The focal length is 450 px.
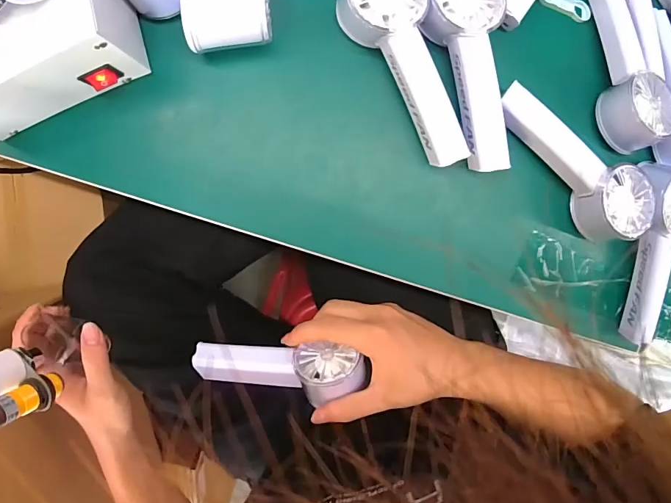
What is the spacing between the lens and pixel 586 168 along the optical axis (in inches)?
11.67

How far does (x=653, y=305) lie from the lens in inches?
12.61

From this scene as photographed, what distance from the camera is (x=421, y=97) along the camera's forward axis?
0.958 ft

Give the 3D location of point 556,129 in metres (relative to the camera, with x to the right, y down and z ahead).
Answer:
(0.165, -0.087, 0.297)

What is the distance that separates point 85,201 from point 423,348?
0.57 metres

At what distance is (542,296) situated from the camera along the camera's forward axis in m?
0.35

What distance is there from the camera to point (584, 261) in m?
0.35

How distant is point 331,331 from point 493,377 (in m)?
0.14

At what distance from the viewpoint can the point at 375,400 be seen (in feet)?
1.08

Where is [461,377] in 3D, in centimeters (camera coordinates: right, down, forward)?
(10.3, 10.0, 34.4)

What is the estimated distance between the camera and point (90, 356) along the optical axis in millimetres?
293

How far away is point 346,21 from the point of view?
30.2 cm

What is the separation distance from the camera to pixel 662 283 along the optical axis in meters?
0.32

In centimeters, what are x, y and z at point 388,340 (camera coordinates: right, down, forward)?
(4.0, 6.6, 33.1)
